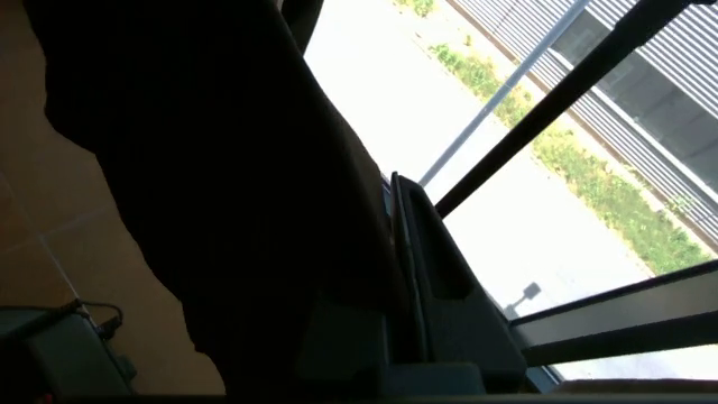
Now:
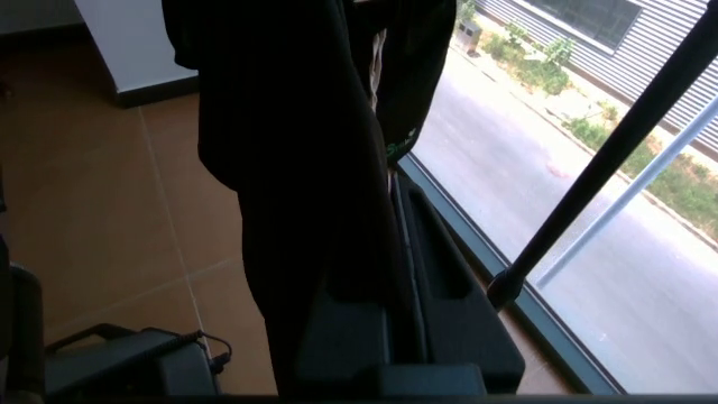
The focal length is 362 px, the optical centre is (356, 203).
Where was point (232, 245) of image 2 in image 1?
[89, 194]
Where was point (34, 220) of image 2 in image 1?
out of view
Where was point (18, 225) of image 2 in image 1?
out of view
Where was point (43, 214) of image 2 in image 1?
out of view
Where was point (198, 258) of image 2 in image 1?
[44, 216]
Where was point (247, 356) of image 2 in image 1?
[138, 311]
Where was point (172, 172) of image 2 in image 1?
out of view
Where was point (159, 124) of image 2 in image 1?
out of view
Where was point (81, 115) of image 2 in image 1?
out of view
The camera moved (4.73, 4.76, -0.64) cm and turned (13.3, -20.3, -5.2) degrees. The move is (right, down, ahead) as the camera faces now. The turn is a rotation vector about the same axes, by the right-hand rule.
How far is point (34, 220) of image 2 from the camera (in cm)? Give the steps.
In image 1: out of view, so can't triangulate
Depth ~ 130.6 cm
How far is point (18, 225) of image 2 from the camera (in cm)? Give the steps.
In image 1: out of view, so can't triangulate
Depth ~ 129.0 cm
